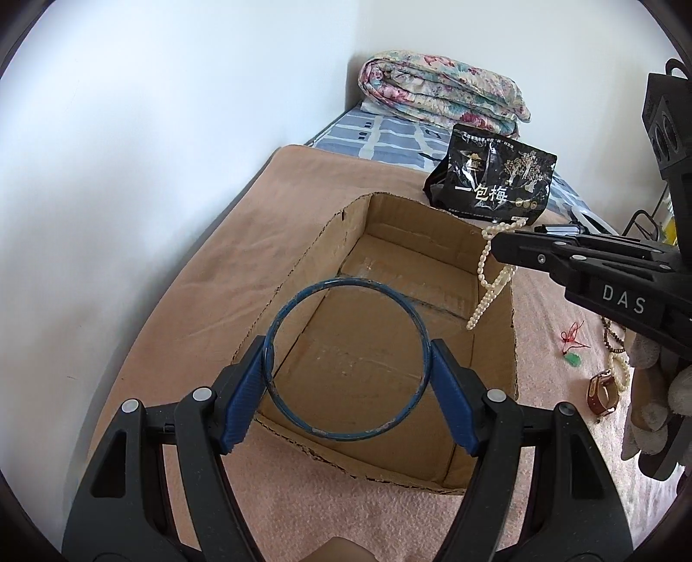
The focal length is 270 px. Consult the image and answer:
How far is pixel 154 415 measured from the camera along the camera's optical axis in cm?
6.1

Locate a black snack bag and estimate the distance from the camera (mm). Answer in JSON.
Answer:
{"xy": [493, 182], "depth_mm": 368}

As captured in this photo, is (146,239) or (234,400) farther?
(146,239)

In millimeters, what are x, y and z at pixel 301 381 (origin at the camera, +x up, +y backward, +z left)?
(-85, -194, 36)

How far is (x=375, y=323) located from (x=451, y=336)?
7.5 cm

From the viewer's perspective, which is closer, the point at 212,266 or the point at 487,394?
the point at 487,394

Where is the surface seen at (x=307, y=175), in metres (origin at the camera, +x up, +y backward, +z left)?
(0.166, -0.435, 0.068)

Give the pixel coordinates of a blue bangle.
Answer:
[346,433]

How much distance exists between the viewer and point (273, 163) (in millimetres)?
439

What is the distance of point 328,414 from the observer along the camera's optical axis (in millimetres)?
177

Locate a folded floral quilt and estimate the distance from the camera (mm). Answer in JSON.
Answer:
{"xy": [441, 93], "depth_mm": 841}

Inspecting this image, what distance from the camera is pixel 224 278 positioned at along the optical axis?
0.862ft

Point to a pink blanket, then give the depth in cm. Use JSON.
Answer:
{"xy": [208, 303], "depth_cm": 23.7}

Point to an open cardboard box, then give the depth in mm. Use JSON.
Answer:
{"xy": [312, 255], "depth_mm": 220}

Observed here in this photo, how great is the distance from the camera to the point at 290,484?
14.1 centimetres

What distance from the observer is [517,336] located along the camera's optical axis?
24.7cm

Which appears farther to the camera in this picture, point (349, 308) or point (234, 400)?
point (349, 308)

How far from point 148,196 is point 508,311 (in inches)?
13.90

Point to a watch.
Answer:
(603,389)

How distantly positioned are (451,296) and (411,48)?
4.772 ft

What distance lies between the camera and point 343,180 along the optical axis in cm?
44.1

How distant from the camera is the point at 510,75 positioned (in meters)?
0.976

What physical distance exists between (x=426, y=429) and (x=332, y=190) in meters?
0.357
